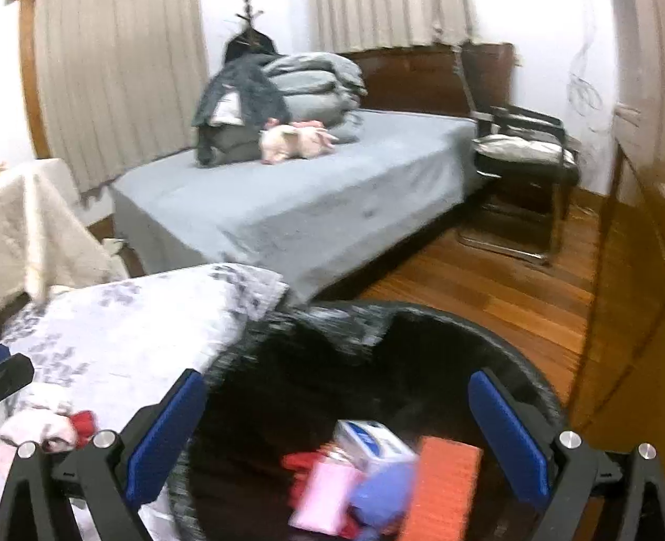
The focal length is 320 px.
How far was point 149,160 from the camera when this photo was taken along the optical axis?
2.240m

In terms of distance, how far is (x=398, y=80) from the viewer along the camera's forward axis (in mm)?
2144

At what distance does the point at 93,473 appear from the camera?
0.153 ft

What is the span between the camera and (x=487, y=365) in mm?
284

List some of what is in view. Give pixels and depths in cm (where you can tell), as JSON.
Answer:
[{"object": "blue wad", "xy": [383, 486], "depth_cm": 23.5}, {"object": "pink plush toy", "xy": [294, 142], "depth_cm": 120.6}, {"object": "white-and-blue box", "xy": [372, 444], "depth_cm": 31.5}, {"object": "pink bag", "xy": [323, 497], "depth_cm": 24.8}, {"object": "orange foam net", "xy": [435, 502]}, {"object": "black-lined trash bin", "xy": [519, 360], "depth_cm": 25.7}]

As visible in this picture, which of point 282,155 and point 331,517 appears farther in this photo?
point 282,155

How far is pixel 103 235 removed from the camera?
2.144m

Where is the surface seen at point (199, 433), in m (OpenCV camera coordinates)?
(-0.112, 0.134, 0.228)

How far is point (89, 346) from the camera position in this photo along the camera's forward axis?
366 millimetres

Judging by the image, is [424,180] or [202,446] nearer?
[202,446]

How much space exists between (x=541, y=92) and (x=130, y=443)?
7.649 feet

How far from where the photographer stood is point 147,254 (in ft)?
4.456

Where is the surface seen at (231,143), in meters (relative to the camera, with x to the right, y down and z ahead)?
(-0.489, -0.615, 1.423)

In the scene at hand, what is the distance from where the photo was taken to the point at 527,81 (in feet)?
5.036

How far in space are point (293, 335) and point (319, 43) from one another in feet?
9.813

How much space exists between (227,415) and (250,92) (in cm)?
141.0

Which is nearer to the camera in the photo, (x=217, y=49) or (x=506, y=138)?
(x=506, y=138)

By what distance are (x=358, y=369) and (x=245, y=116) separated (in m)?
1.309
